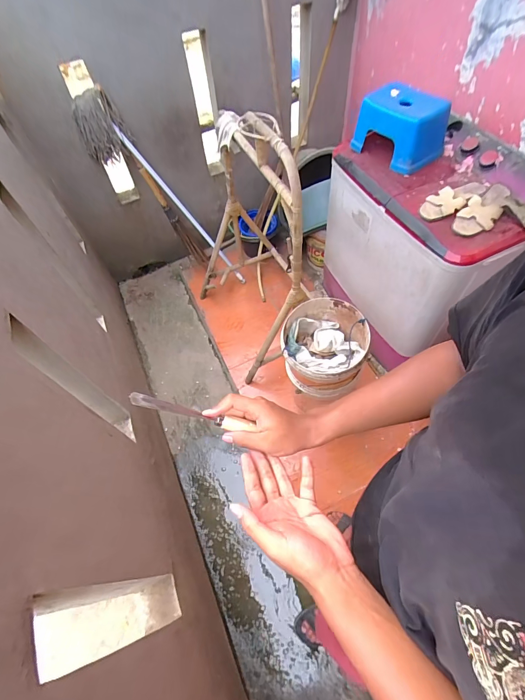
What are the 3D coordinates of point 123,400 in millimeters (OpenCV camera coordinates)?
(-485, 177, 1212)

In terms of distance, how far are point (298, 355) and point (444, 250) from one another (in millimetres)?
583

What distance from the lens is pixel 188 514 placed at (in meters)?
1.396

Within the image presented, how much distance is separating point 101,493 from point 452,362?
28.73 inches

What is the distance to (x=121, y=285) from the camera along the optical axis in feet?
6.925

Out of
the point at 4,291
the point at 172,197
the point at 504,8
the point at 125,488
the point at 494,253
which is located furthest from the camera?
the point at 172,197

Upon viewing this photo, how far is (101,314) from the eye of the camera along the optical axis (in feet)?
4.640

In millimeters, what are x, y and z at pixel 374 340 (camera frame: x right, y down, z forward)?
(520, -44, 1619)

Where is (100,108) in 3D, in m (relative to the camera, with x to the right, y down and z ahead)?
(-0.630, -0.943, 1.359)

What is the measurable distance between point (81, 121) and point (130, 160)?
23.1 cm

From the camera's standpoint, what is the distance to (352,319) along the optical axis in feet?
4.285

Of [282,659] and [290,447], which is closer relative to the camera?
[290,447]

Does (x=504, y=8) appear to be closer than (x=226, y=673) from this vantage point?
No

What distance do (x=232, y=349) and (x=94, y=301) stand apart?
2.417ft

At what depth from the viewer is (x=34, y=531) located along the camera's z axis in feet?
1.641

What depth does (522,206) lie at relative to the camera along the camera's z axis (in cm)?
103.2

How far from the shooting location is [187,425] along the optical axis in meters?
1.666

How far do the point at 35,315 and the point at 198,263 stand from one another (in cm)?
145.1

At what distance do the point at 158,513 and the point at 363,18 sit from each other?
9.231 feet

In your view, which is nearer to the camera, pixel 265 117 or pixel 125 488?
pixel 125 488

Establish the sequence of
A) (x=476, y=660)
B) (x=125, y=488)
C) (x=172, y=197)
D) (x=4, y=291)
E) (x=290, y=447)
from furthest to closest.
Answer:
(x=172, y=197), (x=125, y=488), (x=4, y=291), (x=290, y=447), (x=476, y=660)

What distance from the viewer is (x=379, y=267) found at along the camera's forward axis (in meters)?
1.341

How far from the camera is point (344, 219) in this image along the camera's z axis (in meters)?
1.495
